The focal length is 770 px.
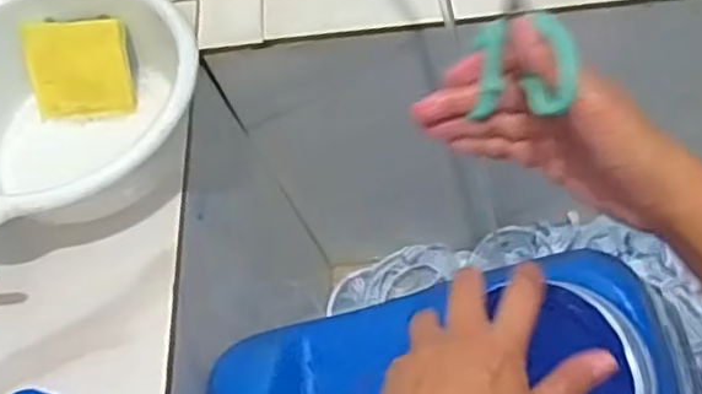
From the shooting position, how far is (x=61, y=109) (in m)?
0.638

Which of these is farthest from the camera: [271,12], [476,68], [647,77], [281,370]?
[647,77]

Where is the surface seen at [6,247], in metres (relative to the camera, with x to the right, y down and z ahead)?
(-0.248, 0.036, 0.596)

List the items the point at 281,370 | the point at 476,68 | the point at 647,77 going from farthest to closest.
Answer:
the point at 647,77
the point at 281,370
the point at 476,68

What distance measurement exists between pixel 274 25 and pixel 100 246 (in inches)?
9.26

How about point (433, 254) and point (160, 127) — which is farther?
point (433, 254)

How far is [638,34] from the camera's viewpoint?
0.863m

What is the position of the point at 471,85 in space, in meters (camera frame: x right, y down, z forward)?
(0.065, -0.060, 0.409)

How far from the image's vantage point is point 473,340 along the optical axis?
0.393m

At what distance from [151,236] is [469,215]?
46.0 cm

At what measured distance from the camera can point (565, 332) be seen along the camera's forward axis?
43.2 cm

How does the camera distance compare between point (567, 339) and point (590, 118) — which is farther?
point (567, 339)

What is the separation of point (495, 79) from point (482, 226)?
562 mm

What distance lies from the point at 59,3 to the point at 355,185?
436 mm

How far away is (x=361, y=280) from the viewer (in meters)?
0.967

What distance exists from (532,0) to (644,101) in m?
0.297

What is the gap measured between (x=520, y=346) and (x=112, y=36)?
15.97 inches

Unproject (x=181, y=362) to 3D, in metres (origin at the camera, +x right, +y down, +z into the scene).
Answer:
(-0.118, 0.116, 0.563)

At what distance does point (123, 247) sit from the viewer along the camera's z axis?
0.598m

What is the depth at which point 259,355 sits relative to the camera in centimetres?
55.2

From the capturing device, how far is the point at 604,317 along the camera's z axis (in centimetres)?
40.2

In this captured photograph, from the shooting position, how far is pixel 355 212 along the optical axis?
990mm

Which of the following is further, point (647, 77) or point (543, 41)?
point (647, 77)
